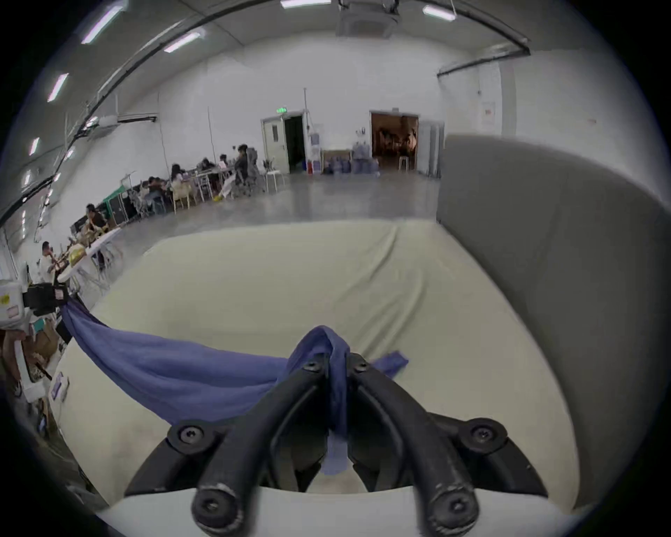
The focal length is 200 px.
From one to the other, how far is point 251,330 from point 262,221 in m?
2.511

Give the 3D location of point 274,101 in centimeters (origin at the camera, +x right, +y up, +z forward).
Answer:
(-191.7, 526.8, 459.5)

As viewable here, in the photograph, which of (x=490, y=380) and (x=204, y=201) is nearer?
(x=490, y=380)

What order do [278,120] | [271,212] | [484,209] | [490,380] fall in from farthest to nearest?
1. [278,120]
2. [271,212]
3. [484,209]
4. [490,380]

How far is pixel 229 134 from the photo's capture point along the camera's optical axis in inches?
200.33

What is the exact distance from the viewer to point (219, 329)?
45.7 centimetres

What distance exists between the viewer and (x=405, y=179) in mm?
4492

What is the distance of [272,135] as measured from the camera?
5.303 metres

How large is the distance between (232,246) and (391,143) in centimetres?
694.5

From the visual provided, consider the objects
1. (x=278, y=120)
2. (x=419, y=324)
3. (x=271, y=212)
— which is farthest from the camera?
(x=278, y=120)

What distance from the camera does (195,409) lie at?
0.205 meters

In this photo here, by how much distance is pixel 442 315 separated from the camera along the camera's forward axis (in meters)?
0.444

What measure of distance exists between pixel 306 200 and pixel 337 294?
3062 mm

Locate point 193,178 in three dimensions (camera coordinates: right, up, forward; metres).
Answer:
(-3.675, 2.342, 3.954)

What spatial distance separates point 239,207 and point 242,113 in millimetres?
4337

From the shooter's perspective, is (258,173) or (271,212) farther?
(258,173)

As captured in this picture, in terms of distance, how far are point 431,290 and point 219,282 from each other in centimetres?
68.8

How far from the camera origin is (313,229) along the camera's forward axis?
893 mm

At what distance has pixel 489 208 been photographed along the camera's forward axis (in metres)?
0.563

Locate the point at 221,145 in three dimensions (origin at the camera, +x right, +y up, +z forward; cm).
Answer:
(-394.5, 426.0, 530.1)

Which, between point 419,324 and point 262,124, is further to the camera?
point 262,124

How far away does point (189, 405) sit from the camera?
20.7cm

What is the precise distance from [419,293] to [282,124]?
22.388 ft
